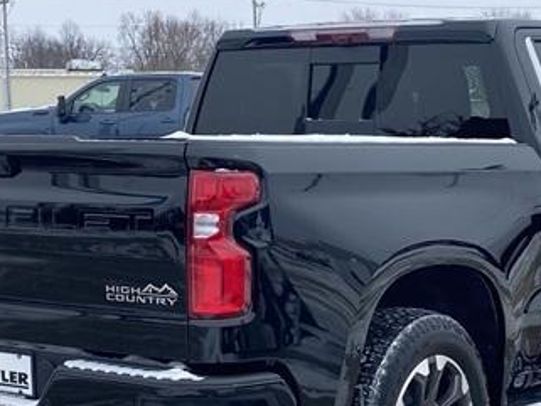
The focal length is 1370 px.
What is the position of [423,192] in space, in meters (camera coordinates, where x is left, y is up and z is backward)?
(-0.55, 0.04, -4.95)

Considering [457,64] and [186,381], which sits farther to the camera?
[457,64]

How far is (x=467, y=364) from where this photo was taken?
511 centimetres

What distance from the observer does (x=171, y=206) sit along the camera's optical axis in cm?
431

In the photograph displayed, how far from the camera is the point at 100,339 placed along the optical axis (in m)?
4.45

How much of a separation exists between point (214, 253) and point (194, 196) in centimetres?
19

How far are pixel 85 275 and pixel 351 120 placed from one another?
1.91 meters

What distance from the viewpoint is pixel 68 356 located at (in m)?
4.50

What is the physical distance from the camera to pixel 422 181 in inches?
195

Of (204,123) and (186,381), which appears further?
(204,123)

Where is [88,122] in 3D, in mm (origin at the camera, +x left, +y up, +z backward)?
(2885, 1281, -21989)

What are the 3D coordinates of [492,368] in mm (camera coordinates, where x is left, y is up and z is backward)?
(-886, -658, -5415)

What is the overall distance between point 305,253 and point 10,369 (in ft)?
3.56

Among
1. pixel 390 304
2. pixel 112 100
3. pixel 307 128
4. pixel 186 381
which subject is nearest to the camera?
pixel 186 381

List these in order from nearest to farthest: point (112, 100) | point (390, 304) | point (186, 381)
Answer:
1. point (186, 381)
2. point (390, 304)
3. point (112, 100)

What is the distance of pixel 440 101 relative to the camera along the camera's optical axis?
582 cm

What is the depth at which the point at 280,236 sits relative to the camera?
441 cm

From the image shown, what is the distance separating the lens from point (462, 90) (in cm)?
578

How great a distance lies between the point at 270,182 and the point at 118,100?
1773 centimetres

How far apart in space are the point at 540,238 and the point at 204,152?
174 centimetres

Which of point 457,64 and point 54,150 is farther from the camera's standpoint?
point 457,64

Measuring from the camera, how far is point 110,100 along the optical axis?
22016mm

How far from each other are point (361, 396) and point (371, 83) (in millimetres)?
1749
